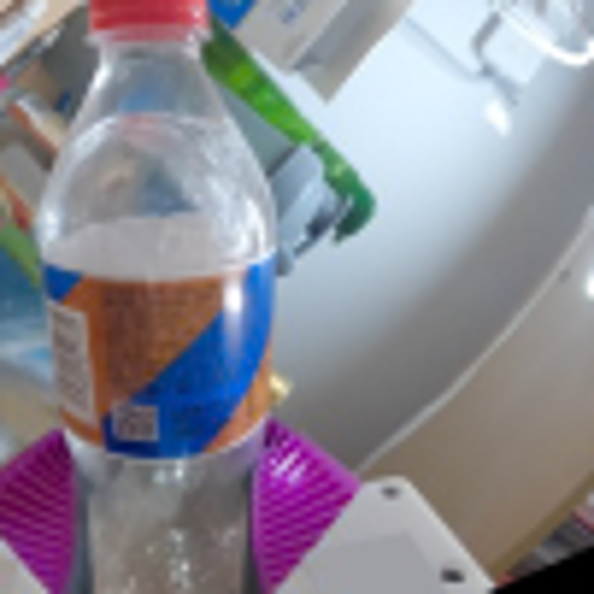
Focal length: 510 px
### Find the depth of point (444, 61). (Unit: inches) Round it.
23

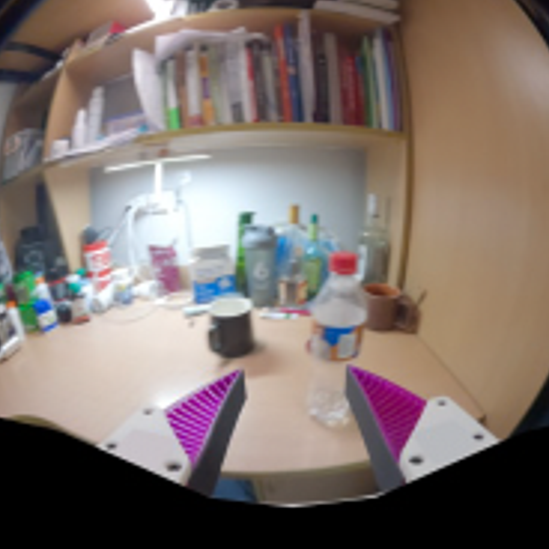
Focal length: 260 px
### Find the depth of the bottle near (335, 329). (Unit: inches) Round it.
11

